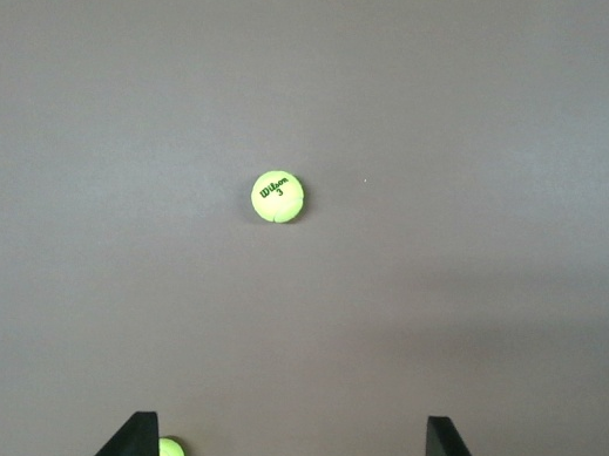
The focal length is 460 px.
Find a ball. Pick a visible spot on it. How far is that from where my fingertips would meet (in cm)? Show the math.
Where the fingertips would meet: at (293, 441), depth ≈ 16.4 cm
Ball: at (277, 195), depth ≈ 58.1 cm
Forward = object depth - fingertip depth = 58.1 - 16.4 = 41.7 cm
Right of the fingertips ≈ -4.6 cm
Down from the fingertips ≈ -15.8 cm
Distance = √(forward² + right² + down²) = √(41.7² + (-4.6)² + (-15.8)²) = 44.8 cm
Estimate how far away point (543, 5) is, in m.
0.608
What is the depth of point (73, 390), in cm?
67.6
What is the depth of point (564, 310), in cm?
65.4
